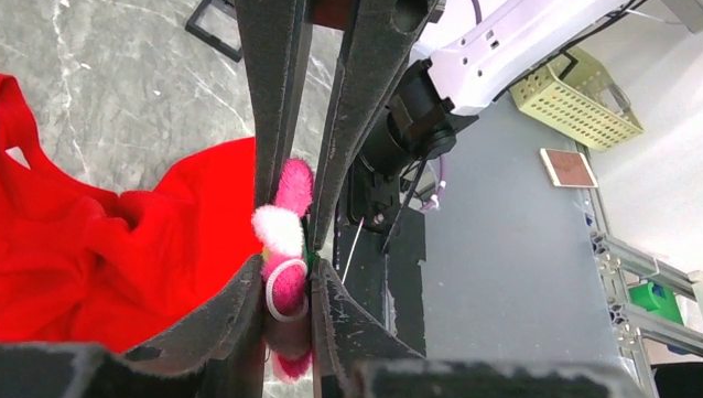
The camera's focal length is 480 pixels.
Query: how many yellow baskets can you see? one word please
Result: one
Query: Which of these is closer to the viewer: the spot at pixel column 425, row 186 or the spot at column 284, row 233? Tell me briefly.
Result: The spot at column 284, row 233 sits closer.
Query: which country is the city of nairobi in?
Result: kenya
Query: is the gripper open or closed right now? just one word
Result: closed
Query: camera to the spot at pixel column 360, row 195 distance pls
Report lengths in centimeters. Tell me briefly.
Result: Depth: 54.8 cm.
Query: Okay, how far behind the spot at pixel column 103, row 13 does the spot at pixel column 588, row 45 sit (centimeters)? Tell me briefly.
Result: Close to 55.9 cm.
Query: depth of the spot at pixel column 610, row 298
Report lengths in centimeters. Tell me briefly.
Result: Estimated at 78.9 cm.
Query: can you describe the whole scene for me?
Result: a dark gripper is holding a fuzzy pink and white item over a grey marbled surface, with bright red fabric lying on the left. on the right there's part of a white and black robot arm, a grey surface and a pale yellow basket near a white wall.
